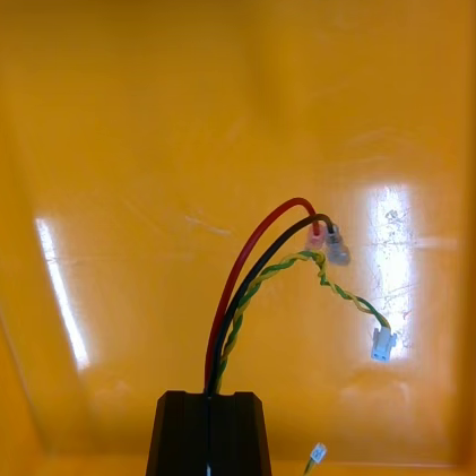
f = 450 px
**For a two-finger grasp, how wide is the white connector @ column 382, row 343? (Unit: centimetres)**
1.1 centimetres.

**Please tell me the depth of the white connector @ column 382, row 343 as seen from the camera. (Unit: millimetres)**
236 millimetres.

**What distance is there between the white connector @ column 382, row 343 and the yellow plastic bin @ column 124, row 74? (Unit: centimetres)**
19.1 centimetres.

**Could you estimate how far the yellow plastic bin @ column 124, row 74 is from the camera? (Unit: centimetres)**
20.7 centimetres.

